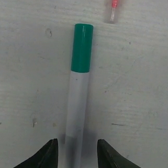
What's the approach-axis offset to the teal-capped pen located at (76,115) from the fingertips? 0.5in.
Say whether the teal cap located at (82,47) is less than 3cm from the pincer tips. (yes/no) No.
